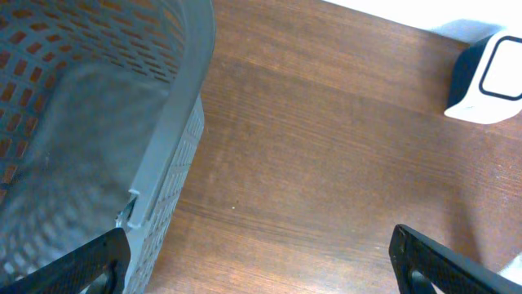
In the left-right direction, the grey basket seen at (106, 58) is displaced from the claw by 23.3 centimeters to the left.
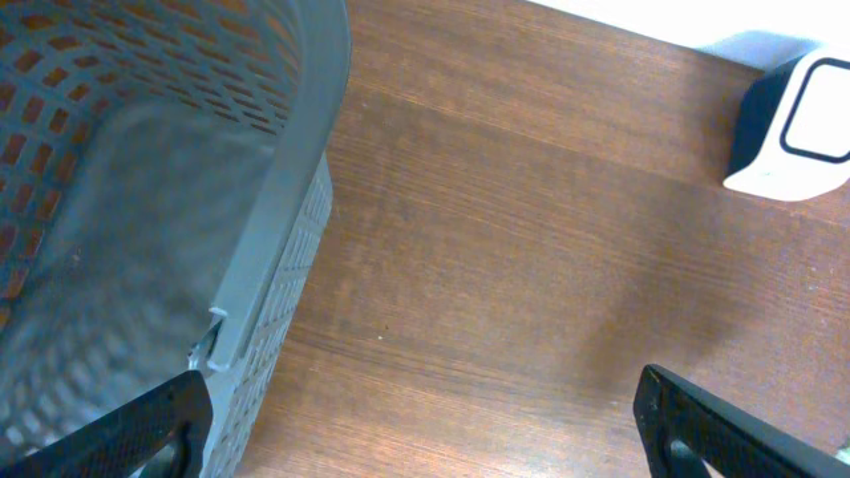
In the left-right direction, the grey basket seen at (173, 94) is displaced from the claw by 23.3 centimeters to the left.
